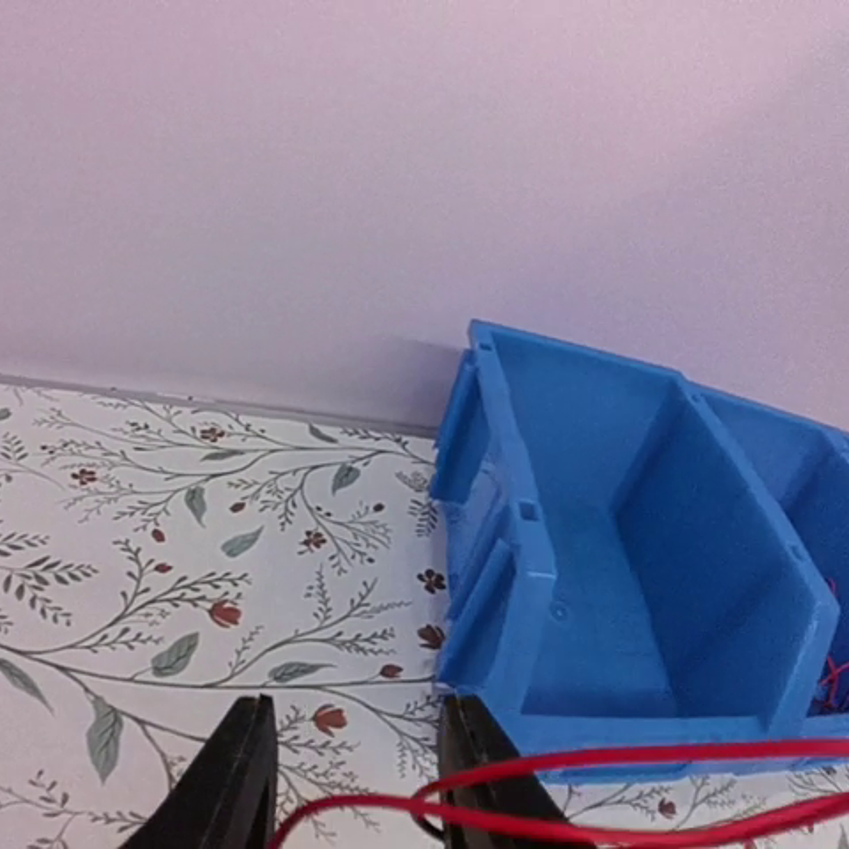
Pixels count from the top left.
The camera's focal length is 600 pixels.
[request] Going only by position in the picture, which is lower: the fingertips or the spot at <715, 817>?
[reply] the spot at <715, 817>
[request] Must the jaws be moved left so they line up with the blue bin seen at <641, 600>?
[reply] no
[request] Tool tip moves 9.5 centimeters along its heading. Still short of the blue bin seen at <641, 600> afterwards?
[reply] yes
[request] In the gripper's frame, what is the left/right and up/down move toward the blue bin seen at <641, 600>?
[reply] 17.5 centimeters right; 15.8 centimeters down
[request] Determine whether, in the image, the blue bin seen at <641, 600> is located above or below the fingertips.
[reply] above
